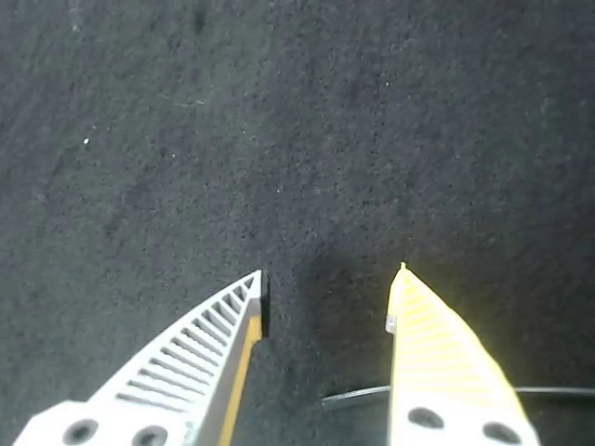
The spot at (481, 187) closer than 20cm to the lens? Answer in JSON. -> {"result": true}
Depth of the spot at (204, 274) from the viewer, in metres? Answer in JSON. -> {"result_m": 0.149}
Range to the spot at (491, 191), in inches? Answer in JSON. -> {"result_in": 5.0}
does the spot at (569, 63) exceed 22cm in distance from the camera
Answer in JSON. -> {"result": false}
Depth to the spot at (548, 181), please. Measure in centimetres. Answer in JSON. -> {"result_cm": 12.4}
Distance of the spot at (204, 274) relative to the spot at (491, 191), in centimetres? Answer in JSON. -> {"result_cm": 9.7}
